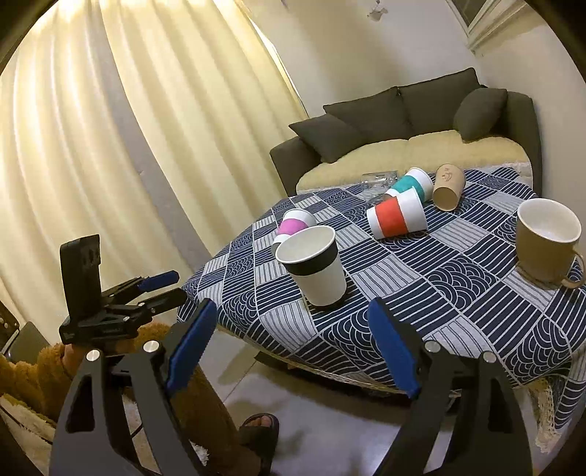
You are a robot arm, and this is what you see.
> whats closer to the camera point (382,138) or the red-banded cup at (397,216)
The red-banded cup at (397,216).
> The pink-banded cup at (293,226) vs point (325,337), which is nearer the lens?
Point (325,337).
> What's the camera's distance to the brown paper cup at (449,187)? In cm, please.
30.5cm.
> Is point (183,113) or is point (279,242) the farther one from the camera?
Point (183,113).
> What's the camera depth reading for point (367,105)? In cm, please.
113.8cm.
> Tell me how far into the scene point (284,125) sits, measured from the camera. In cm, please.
148.4cm.
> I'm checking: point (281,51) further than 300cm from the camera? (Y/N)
N.
